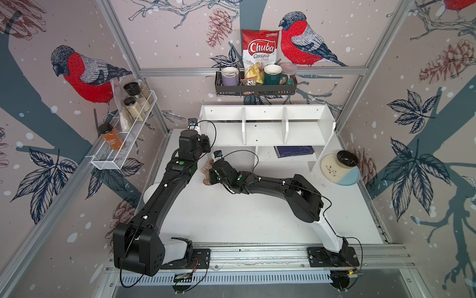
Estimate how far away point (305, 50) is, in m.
0.909
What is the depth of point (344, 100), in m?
1.149
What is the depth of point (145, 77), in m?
0.966
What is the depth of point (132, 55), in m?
0.869
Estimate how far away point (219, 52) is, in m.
0.910
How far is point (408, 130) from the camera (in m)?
0.740
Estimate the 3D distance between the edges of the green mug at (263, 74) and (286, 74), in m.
0.107
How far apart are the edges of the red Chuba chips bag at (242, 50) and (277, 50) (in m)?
0.168
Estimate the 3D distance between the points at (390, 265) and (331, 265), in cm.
24.2
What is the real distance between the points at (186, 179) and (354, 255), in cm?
75.3
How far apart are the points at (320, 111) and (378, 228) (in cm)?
60.9
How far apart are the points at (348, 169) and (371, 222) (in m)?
0.280
